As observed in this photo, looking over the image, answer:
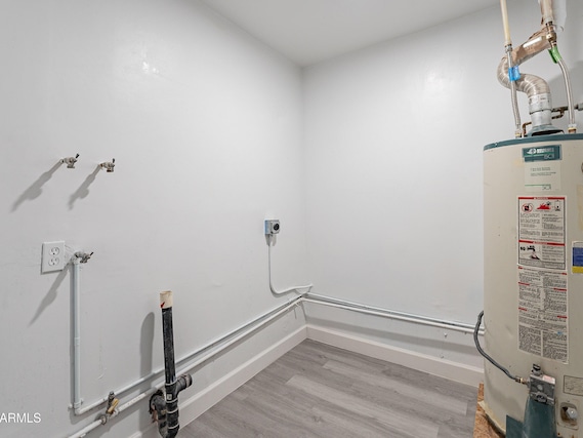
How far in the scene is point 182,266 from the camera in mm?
1688

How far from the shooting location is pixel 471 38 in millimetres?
1926

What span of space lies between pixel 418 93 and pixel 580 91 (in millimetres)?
921

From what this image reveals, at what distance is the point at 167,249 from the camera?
5.28 ft

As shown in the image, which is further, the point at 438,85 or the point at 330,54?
the point at 330,54

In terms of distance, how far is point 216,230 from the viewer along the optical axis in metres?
1.91

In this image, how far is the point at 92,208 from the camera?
4.29 feet

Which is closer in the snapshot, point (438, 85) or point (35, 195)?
point (35, 195)

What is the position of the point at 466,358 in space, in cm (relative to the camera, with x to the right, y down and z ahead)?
(128, 102, 197)

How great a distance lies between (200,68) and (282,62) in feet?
3.25

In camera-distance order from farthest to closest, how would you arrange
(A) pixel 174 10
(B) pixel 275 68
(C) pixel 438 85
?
(B) pixel 275 68
(C) pixel 438 85
(A) pixel 174 10

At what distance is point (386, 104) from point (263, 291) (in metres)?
1.88

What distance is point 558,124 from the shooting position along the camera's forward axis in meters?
1.70

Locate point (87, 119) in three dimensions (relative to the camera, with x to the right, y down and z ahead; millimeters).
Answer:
(-958, -467, 1294)

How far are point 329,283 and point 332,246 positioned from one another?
1.18ft

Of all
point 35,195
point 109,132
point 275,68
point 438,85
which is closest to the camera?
point 35,195

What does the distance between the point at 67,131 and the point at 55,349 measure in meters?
0.95

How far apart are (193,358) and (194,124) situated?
1485 mm

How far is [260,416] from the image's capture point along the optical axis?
1.70 meters

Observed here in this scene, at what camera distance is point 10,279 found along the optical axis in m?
1.09

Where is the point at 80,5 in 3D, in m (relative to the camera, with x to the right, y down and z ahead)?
(-0.98, -0.99, 1.27)

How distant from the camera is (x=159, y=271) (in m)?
1.57

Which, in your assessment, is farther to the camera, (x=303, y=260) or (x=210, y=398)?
(x=303, y=260)
